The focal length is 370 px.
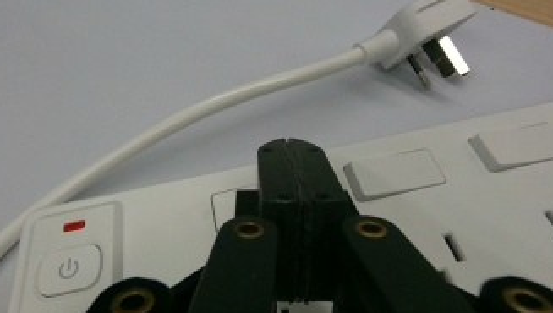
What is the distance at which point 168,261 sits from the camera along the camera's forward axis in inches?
4.19

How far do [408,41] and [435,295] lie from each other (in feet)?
0.42

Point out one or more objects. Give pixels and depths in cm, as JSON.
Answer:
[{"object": "power button", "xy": [68, 268], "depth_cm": 10.3}, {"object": "plug", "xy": [427, 27], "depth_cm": 15.2}]

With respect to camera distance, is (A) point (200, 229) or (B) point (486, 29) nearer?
(A) point (200, 229)

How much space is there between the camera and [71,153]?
16.1cm

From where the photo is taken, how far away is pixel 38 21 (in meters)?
0.22

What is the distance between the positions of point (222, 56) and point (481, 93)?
0.13 m

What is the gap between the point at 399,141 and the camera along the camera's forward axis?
0.13 meters

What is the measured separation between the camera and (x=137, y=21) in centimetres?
21.5

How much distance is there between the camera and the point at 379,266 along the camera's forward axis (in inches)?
2.43

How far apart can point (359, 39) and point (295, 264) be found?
0.15 meters

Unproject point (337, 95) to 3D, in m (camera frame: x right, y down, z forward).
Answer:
(0.029, -0.029, 0.176)

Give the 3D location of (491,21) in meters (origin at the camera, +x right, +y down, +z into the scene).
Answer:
(0.115, -0.073, 0.201)

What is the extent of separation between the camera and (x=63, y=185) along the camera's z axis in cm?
13.9

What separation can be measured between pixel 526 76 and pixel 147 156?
178 mm

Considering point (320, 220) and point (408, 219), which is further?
point (408, 219)

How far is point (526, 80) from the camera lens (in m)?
0.18

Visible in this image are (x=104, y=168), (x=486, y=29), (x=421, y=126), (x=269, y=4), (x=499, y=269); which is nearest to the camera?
(x=499, y=269)
